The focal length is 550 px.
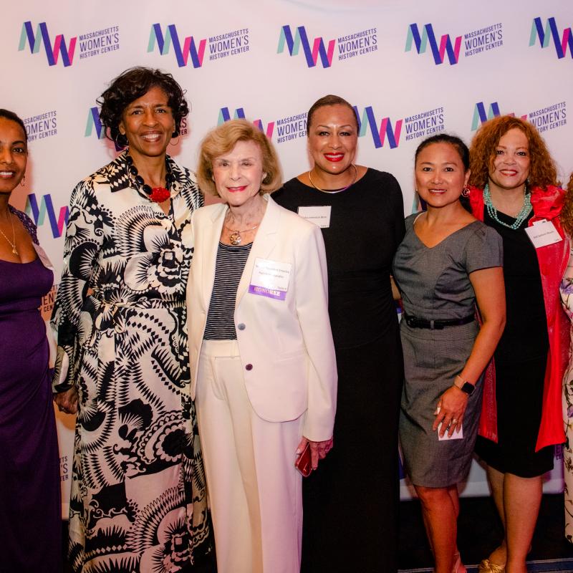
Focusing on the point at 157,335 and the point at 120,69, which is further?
the point at 120,69

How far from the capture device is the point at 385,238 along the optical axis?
95.3 inches

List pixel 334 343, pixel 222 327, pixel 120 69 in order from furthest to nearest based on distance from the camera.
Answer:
pixel 120 69 > pixel 334 343 > pixel 222 327

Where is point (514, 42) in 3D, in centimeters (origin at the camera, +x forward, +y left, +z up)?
(328, -135, 144)

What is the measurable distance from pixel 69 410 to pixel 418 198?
2.28 metres

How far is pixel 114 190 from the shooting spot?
86.6 inches

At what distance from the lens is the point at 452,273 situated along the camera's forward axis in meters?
2.23

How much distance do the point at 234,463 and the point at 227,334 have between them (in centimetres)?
52

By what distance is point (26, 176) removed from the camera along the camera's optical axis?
3.33 meters

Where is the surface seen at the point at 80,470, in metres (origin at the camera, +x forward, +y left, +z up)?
(2.29, 0.85, -0.76)

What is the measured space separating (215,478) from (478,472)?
2.11 meters

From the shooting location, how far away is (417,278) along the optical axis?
231 centimetres

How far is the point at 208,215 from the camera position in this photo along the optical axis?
222cm

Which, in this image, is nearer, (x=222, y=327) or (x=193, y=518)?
(x=222, y=327)

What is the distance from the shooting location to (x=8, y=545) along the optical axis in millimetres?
2193

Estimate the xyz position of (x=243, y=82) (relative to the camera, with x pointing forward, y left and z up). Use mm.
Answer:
(3260, 251, 1200)

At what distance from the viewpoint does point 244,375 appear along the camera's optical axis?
1.99 metres

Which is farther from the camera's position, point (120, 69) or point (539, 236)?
point (120, 69)

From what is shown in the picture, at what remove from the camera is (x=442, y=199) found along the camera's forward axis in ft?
7.51

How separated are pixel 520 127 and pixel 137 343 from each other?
188 centimetres

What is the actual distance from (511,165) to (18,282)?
6.86 ft

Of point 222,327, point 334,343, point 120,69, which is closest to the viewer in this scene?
point 222,327

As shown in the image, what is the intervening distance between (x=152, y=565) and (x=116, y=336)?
3.30ft
